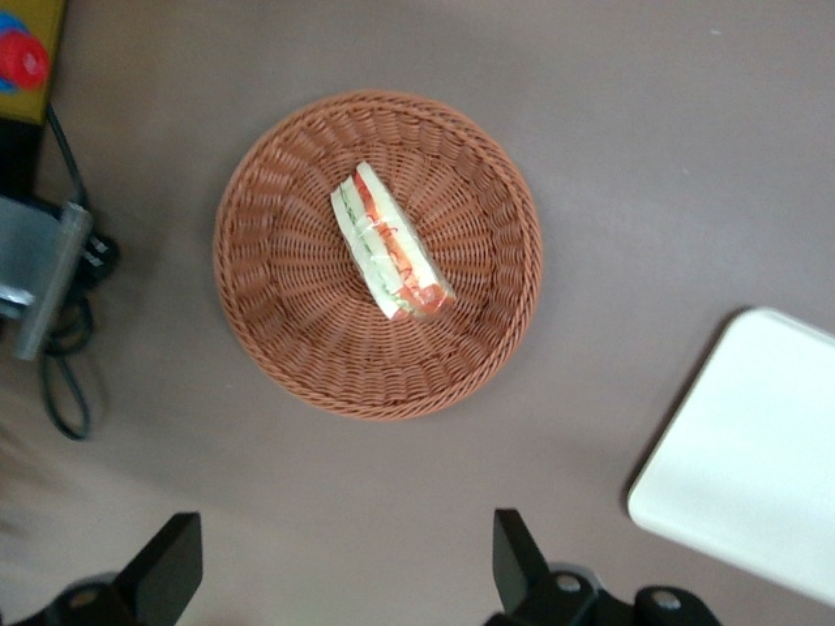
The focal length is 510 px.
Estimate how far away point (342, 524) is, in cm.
57.6
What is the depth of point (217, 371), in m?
0.537
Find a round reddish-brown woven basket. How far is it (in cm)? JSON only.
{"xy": [303, 313], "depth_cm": 51.0}
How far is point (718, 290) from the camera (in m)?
0.502
